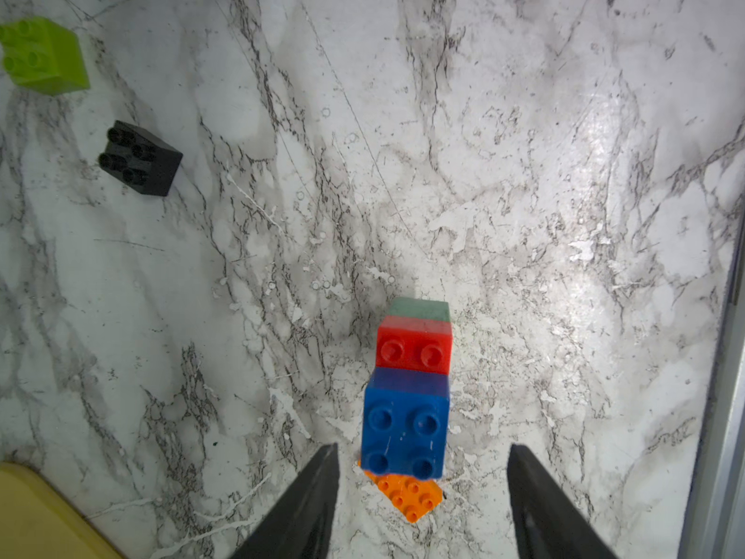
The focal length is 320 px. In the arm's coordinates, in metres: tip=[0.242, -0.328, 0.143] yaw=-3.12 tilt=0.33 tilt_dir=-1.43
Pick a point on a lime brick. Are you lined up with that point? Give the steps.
Lime brick: pixel (43, 57)
Spot straight below the gripper: (420, 421)
Gap right in the picture ≈ -0.221 m
Gap up in the picture ≈ 0.159 m
Picture right, in the arm's axes = (cos(yaw), sin(yaw)) = (cos(-3.12), sin(-3.12)) = (-1.000, -0.022)
Picture up, in the arm's axes = (-sin(yaw), cos(yaw)) = (0.022, -1.000)
Move = gap right × picture right + gap up × picture up = -0.221 × (-1.000, -0.022) + 0.159 × (0.022, -1.000) = (0.224, -0.154) m
New position = tip + move = (0.242, -0.328) + (0.224, -0.154) = (0.466, -0.482) m
Length of the move = √(0.224² + (-0.154)²) = 0.272 m
Lined up (within 0.02 m)? 0.272 ≥ 0.02, so no
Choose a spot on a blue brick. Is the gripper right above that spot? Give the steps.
Blue brick: pixel (405, 400)
Spot straight below the gripper: (420, 421)
Gap right in the picture ≈ -0.005 m
Gap up in the picture ≈ 0.006 m
Picture right, in the arm's axes = (cos(yaw), sin(yaw)) = (cos(-3.12), sin(-3.12)) = (-1.000, -0.022)
Picture up, in the arm's axes = (-sin(yaw), cos(yaw)) = (0.022, -1.000)
Move = gap right × picture right + gap up × picture up = -0.005 × (-1.000, -0.022) + 0.006 × (0.022, -1.000) = (0.005, -0.006) m
New position = tip + move = (0.242, -0.328) + (0.005, -0.006) = (0.247, -0.334) m
Length of the move = √(0.005² + (-0.006)²) = 0.008 m
Lined up (within 0.02 m)? 0.008 < 0.02, so yes
